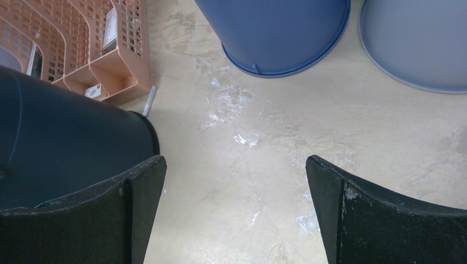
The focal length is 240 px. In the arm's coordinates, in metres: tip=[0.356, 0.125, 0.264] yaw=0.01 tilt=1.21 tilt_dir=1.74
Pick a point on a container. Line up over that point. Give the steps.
Container: pixel (277, 34)
Where the gripper would land: (299, 186)
Gap right in the picture ≈ 0.001 m
Gap up in the picture ≈ 0.200 m
Picture right, in the arm's axes = (cos(yaw), sin(yaw)) = (cos(0.01), sin(0.01)) = (1.000, 0.010)
Picture up, in the arm's axes = (-sin(yaw), cos(yaw)) = (-0.010, 1.000)
Move = gap right * picture right + gap up * picture up = 0.001 * (1.000, 0.010) + 0.200 * (-0.010, 1.000) = (-0.001, 0.200) m
Goal = tip + move = (0.356, 0.125) + (-0.001, 0.200) = (0.355, 0.325) m
Length of the move = sqrt((-0.001)^2 + 0.200^2) = 0.200 m
Lined up before the move (within 0.02 m)? 0.200 >= 0.02, so no
